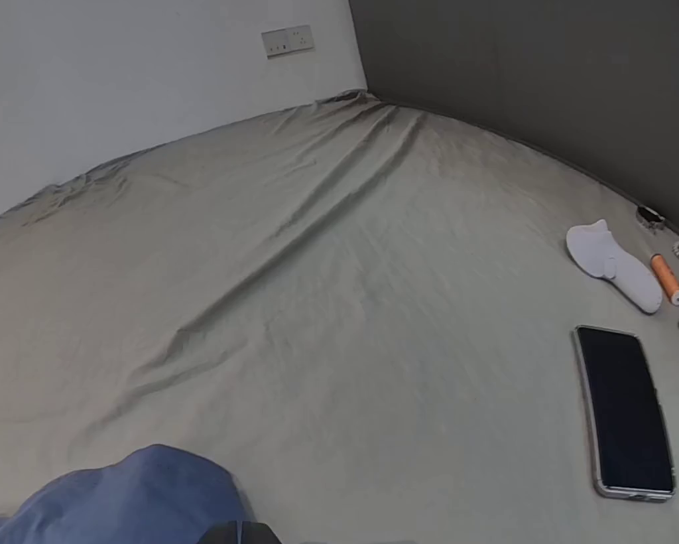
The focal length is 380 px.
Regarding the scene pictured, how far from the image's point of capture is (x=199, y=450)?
0.778ft

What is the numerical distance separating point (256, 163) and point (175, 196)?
7.35 inches

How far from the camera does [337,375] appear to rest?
291mm

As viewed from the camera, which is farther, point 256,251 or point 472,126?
point 472,126

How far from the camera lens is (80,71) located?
39.47 inches

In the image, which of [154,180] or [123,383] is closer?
[123,383]

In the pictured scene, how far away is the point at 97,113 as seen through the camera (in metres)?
1.099

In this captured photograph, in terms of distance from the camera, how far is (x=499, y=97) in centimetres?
75.3

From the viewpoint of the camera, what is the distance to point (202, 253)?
480 mm

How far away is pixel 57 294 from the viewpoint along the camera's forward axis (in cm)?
45.6

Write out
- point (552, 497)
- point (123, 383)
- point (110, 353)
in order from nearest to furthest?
point (552, 497)
point (123, 383)
point (110, 353)

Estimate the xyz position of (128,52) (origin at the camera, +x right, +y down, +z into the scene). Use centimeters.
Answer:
(-64.9, -80.7, 104.6)

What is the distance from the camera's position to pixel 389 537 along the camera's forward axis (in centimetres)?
18.3

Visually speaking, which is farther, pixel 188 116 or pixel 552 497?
pixel 188 116

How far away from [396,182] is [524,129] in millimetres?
361

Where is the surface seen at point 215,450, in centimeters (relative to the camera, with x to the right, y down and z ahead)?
(-8.6, 12.7, 23.7)

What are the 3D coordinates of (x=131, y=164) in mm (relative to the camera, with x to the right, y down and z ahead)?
(-630, -374, 1060)

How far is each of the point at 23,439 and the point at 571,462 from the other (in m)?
0.466

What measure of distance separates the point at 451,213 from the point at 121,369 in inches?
17.39

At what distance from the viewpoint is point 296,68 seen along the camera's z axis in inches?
50.85

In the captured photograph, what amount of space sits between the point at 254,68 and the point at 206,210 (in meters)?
0.904

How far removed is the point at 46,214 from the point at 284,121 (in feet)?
2.501

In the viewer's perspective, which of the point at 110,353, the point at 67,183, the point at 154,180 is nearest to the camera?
the point at 110,353
